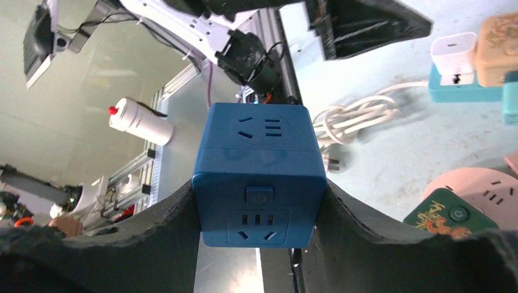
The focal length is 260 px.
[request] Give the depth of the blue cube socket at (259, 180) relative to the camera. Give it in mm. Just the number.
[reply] 111
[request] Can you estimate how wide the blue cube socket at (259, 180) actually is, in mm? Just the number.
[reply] 56
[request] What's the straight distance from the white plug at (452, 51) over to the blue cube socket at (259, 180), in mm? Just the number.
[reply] 316
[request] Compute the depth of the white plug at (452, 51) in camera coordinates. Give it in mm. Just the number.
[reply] 300
